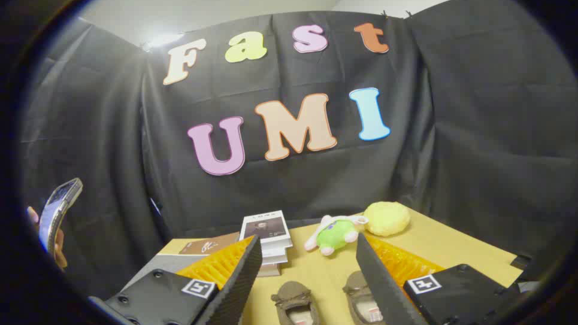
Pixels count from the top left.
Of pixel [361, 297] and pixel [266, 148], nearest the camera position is pixel [361, 297].
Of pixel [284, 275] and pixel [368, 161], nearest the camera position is pixel [284, 275].
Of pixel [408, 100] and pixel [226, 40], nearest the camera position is pixel [408, 100].
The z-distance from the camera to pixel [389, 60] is 87.9 cm.
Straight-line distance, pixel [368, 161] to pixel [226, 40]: 119.5 cm.
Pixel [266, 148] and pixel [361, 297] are 86.2 cm apart.
